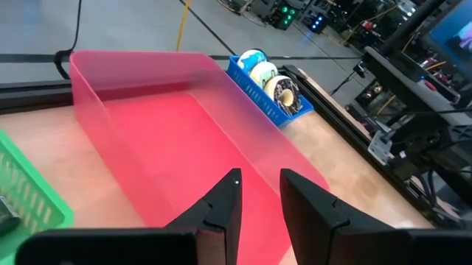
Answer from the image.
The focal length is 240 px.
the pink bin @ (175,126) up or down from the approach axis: down
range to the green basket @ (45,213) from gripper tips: 144 mm
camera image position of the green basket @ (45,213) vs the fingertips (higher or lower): lower
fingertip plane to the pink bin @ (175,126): 203 mm
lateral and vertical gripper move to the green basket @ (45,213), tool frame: left: 134 mm / down: 44 mm
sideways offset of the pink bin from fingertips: left: 92 mm
